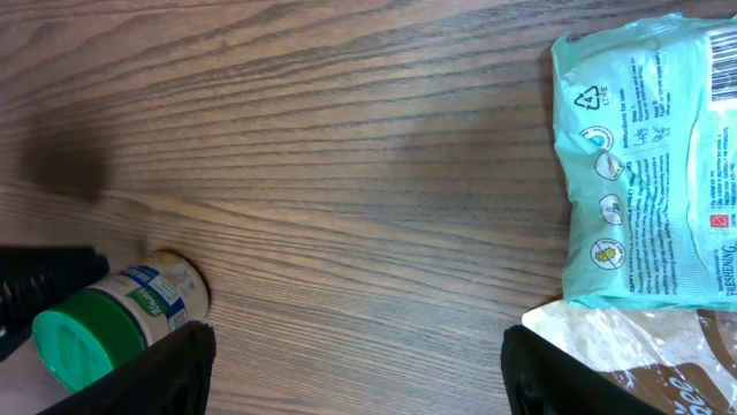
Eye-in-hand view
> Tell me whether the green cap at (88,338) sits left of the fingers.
yes
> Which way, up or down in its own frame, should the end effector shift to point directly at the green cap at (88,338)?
Move down.
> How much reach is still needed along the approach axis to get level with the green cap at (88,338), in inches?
Something like 3.5 inches.
